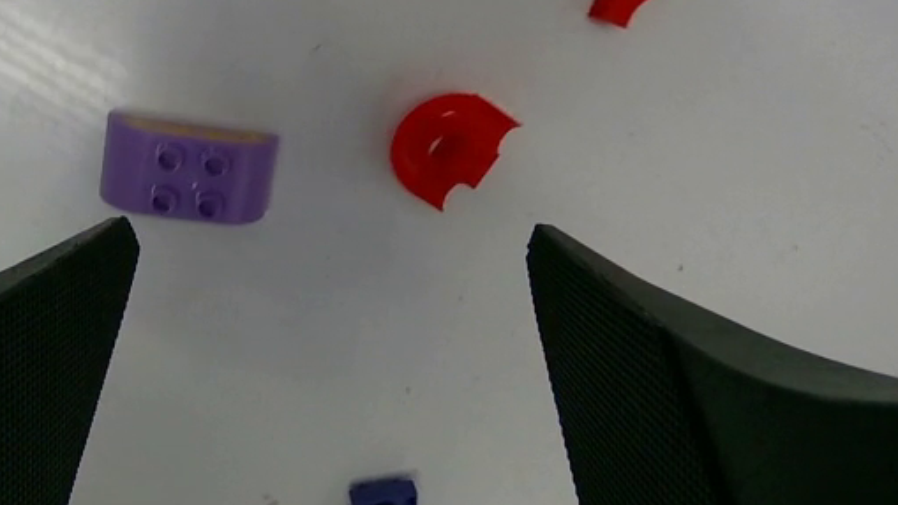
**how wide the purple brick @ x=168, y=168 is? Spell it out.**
Three centimetres

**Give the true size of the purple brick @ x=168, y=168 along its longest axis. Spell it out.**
Six centimetres

